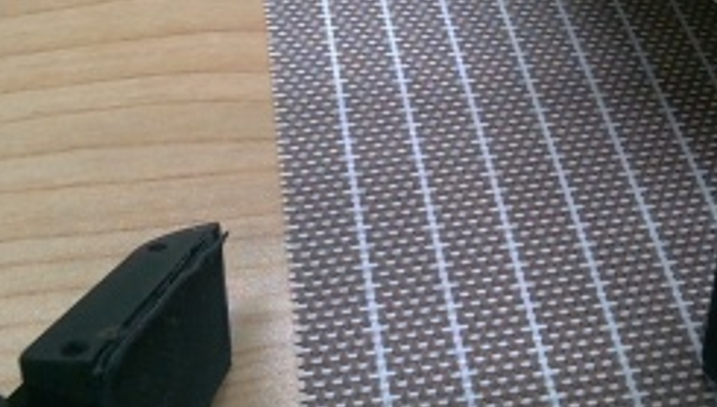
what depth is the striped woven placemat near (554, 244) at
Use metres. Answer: The striped woven placemat near (554, 244) sits about 0.113 m away.
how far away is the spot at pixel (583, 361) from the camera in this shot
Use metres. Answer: 0.101 m or so.
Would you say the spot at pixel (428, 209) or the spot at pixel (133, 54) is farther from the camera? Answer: I'd go with the spot at pixel (133, 54).
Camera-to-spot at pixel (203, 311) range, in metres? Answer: Roughly 0.083 m from the viewpoint.
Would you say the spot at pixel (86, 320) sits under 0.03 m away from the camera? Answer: No.
